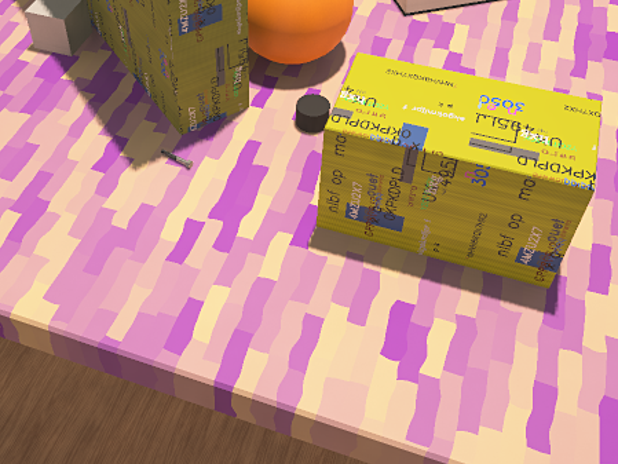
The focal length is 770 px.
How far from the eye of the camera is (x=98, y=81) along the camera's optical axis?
1.698 feet

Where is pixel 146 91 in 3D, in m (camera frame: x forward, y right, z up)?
(0.510, -0.111, 0.096)

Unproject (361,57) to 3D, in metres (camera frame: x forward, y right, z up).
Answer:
(0.421, 0.028, 0.096)

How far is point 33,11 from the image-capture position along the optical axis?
515 millimetres

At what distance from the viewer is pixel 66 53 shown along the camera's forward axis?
21.00 inches

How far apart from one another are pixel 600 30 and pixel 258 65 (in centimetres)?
25.2

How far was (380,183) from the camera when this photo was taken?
402 mm

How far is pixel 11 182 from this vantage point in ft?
1.489

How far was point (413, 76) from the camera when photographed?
412 mm

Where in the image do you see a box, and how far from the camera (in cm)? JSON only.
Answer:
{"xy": [459, 167], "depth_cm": 37.8}

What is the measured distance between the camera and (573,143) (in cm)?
38.3

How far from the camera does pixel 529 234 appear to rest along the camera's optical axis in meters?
0.398
